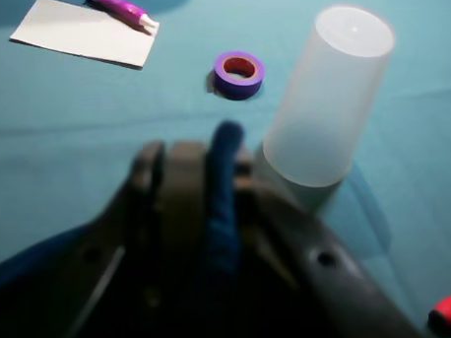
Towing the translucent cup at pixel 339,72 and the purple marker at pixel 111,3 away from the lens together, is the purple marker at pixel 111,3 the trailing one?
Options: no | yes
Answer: no
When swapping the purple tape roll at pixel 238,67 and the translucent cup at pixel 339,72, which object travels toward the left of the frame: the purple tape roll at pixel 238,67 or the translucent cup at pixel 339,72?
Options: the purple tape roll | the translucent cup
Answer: the translucent cup
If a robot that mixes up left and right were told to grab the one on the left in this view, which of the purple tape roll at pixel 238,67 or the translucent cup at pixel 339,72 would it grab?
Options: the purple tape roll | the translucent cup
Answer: the translucent cup
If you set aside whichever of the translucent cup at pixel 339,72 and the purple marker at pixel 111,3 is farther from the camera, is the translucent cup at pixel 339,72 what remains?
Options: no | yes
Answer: yes
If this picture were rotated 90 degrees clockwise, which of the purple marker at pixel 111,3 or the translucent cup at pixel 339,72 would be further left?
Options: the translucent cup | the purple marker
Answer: the translucent cup
